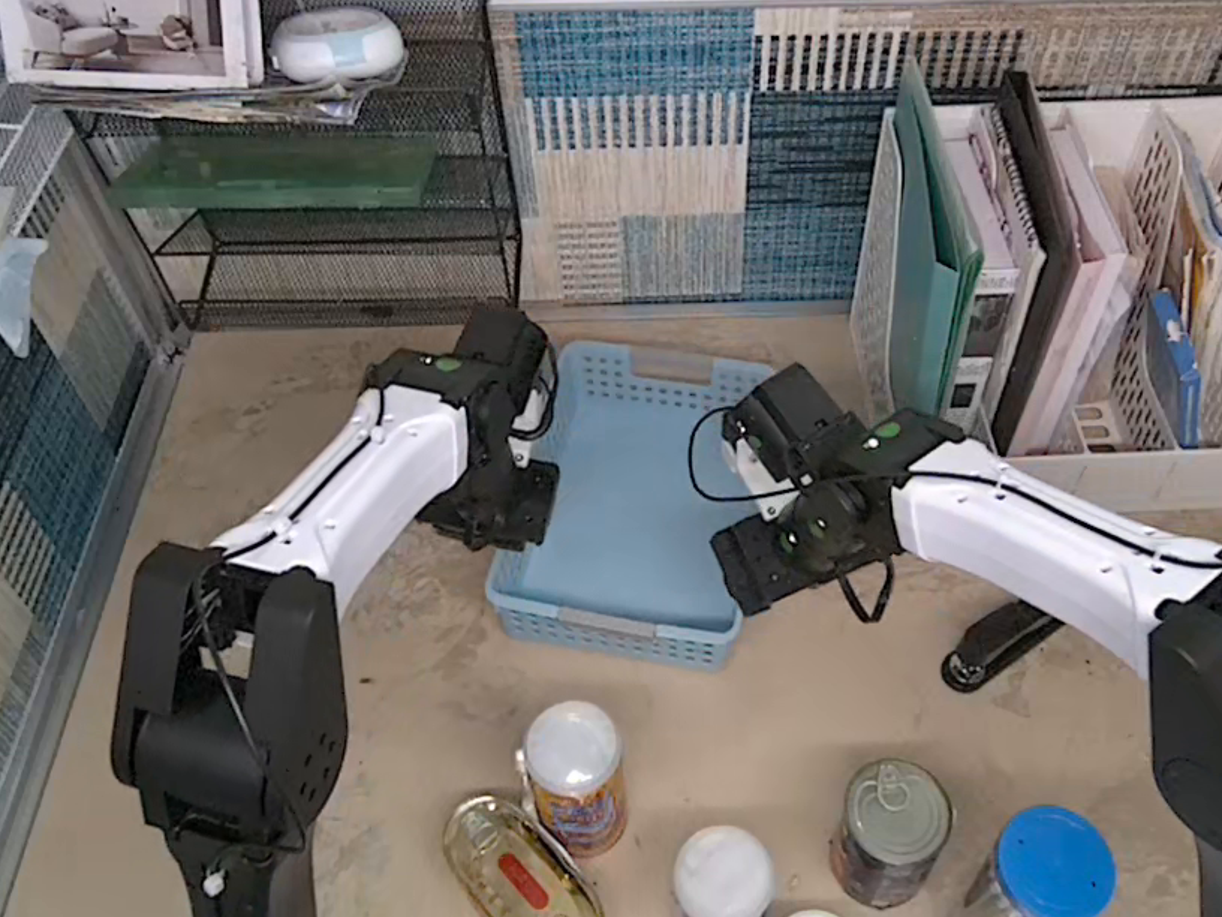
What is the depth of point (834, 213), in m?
1.19
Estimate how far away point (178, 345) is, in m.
1.23
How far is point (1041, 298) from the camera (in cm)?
89.0
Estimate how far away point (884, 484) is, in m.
0.66
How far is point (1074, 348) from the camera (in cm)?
97.3
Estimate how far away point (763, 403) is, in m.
0.76
